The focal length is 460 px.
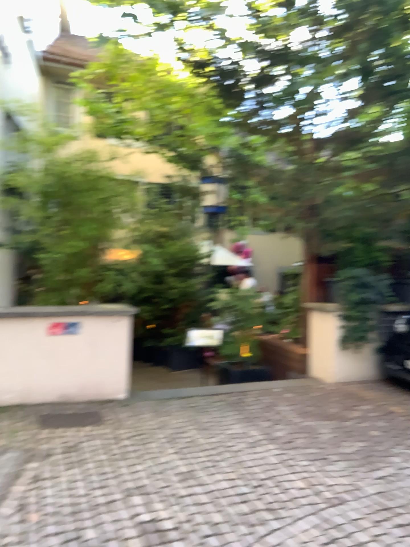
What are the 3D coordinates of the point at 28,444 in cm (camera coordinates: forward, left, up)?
(337, 129, -129)

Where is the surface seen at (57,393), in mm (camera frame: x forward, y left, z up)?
(4410, 1404, -1203)

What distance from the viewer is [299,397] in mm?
4902

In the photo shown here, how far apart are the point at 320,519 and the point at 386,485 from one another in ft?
2.41

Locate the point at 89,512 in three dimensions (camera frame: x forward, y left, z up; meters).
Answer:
(2.54, 0.63, -1.35)

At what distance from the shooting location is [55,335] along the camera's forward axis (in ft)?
14.3

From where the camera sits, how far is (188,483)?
2963mm

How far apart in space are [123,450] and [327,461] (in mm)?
1509

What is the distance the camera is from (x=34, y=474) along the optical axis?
9.59 ft

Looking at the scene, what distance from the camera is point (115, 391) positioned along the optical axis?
4.59m

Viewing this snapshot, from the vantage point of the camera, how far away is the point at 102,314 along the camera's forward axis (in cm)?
457

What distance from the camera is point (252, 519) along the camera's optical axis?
103 inches

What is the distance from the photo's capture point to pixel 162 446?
3494mm

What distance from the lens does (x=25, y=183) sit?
4699 millimetres

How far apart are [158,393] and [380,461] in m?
2.22
